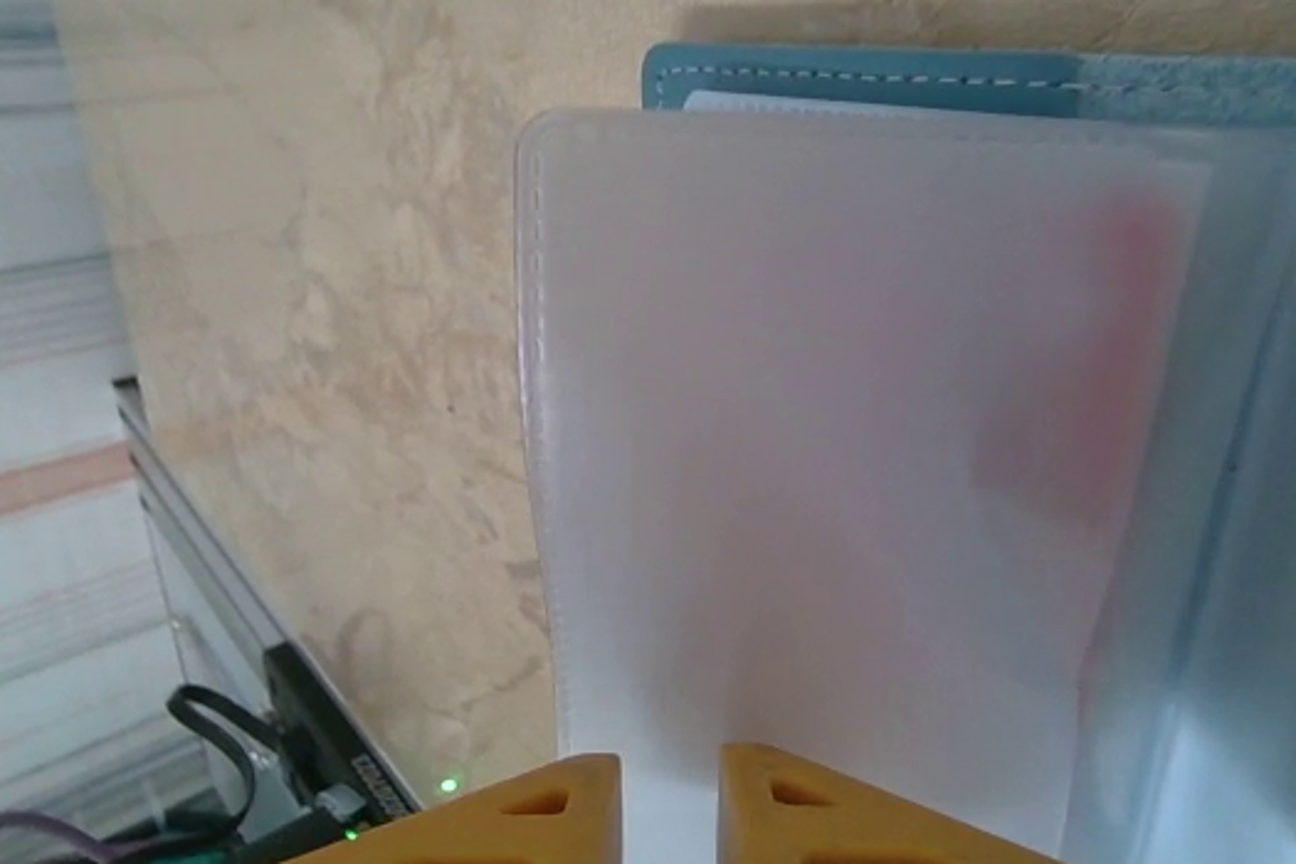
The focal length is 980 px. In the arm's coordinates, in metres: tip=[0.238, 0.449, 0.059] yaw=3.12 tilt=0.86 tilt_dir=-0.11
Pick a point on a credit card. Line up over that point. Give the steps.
Credit card: at (1097, 336)
Spot straight below the gripper: (800, 713)
Offset right in the image ≈ 0.017 m
Offset up in the image ≈ 0.042 m
Image right, in the arm's axes = (cos(yaw), sin(yaw)) = (cos(3.12), sin(3.12)) = (-1.000, 0.022)
Image up, in the arm's axes = (-sin(yaw), cos(yaw)) = (-0.022, -1.000)
Move = offset right × image right + offset up × image up = 0.017 × (-1.000, 0.022) + 0.042 × (-0.022, -1.000) = (-0.018, -0.042) m
Goal = tip + move = (0.238, 0.449) + (-0.018, -0.042) = (0.220, 0.407) m
Distance to move = √((-0.018)² + (-0.042)²) = 0.046 m
Lined up to begin with (within 0.02 m)? 0.046 ≥ 0.02, so no
